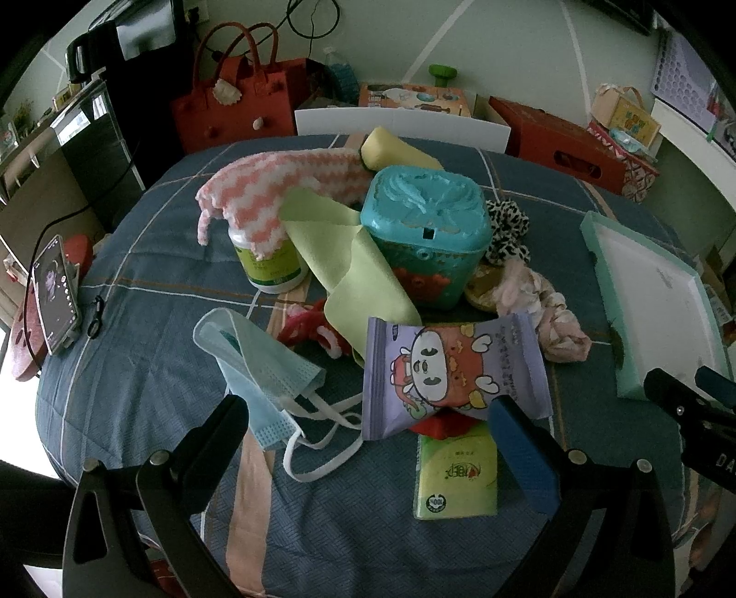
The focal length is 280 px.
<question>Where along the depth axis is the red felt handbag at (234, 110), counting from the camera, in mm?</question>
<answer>It's about 406 mm away.</answer>
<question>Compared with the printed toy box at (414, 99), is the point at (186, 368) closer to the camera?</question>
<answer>yep</answer>
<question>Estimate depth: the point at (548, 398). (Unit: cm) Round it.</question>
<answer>I'd say 12 cm.</answer>
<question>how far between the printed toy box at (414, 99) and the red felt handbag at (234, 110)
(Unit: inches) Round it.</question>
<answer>That's roughly 14 in.</answer>
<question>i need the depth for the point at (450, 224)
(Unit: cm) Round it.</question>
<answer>Approximately 15 cm.</answer>
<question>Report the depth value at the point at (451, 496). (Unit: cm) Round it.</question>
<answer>Looks like 12 cm.</answer>
